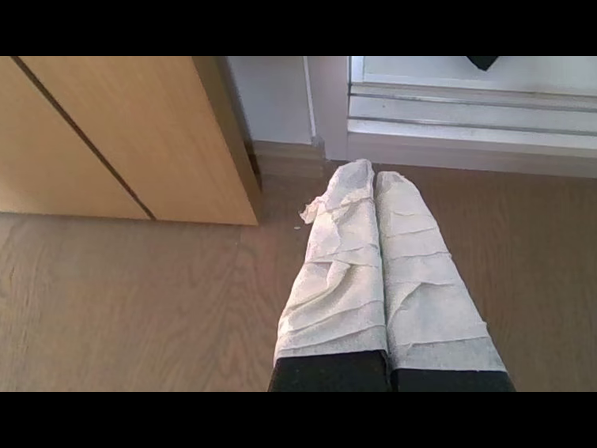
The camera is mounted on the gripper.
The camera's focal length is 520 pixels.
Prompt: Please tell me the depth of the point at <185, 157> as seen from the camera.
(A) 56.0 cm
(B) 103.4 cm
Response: A

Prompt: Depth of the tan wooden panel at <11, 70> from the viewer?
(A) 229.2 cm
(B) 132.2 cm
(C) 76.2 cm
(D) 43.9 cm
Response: D

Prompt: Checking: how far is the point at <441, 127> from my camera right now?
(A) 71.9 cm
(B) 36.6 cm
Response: A

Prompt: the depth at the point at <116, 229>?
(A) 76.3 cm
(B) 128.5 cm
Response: A

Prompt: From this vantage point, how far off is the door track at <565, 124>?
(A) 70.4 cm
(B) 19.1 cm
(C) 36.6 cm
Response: A

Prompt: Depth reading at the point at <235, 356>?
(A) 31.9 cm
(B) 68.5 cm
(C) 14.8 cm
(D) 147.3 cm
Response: B

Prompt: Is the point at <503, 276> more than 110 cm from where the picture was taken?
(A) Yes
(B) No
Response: B

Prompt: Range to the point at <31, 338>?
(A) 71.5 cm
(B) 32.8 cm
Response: A

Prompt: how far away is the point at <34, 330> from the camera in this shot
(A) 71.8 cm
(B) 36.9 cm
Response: A

